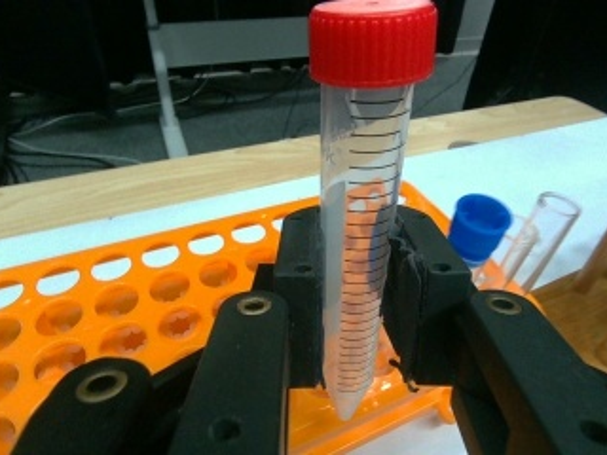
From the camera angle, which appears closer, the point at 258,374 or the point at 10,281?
the point at 258,374

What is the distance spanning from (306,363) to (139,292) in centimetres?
12.8

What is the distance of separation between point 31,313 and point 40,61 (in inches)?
65.64

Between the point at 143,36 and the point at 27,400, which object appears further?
the point at 143,36

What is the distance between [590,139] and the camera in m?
0.427

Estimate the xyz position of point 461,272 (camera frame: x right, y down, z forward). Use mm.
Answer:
(27, 8, 69)

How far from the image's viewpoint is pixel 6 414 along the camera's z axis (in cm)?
14.3

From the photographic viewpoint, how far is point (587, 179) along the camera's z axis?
14.40 inches

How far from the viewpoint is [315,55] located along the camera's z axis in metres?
0.064

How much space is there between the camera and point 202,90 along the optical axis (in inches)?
76.40

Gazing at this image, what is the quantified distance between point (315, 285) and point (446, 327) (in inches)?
0.97

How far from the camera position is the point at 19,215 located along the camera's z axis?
32.1 centimetres

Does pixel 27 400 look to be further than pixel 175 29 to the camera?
No

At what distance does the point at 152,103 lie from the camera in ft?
6.064

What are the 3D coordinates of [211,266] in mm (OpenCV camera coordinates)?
(-44, 19, 201)

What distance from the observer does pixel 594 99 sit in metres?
1.097

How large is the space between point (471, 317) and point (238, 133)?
1673 millimetres

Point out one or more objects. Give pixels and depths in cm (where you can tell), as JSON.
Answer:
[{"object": "clear red-capped tube", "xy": [365, 218]}, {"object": "orange rack", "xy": [84, 302], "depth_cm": 18.0}]
